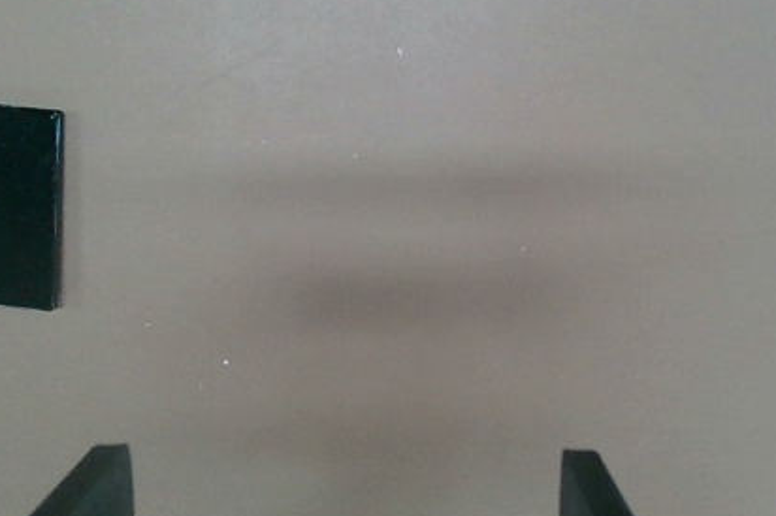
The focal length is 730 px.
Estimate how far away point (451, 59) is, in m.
0.55
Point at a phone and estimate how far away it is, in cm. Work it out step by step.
Location: (10, 142)
Endpoints: (11, 305), (14, 107)
Apparent size = √((14 - 11)² + (305 - 107)²) = 198 px
Actual size ≈ 15.6 cm
Depth = focal length · actual size / apparent size = 730 · 15.6 / 198 = 57.5 cm
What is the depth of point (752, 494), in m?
0.62
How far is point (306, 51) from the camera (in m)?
0.54
